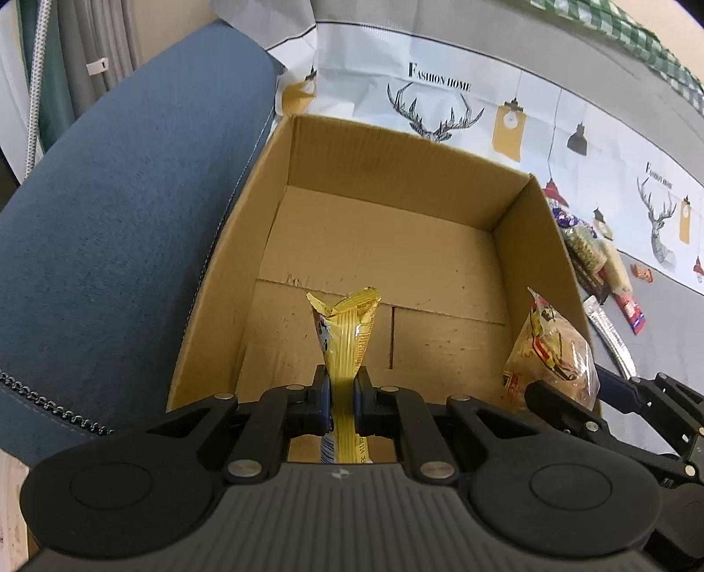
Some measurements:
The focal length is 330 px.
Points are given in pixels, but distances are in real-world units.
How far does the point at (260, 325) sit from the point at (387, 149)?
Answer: 21.3cm
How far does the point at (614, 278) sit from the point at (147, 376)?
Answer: 61.1cm
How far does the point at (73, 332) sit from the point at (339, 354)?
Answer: 15.2cm
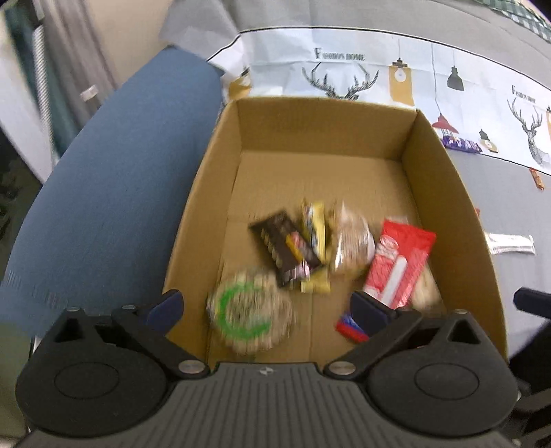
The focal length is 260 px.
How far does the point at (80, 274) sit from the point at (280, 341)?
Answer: 20.0cm
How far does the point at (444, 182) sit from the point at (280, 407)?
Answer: 30.4cm
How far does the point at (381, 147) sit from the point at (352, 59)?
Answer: 30.3cm
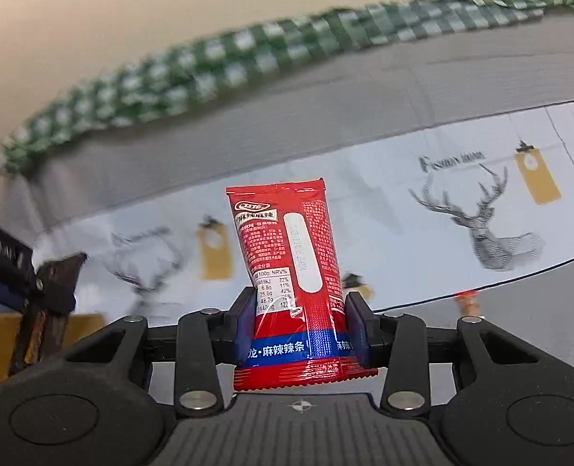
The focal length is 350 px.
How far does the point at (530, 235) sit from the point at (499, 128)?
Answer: 21.5cm
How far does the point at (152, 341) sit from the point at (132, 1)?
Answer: 88.3cm
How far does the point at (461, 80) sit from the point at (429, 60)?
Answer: 7.4cm
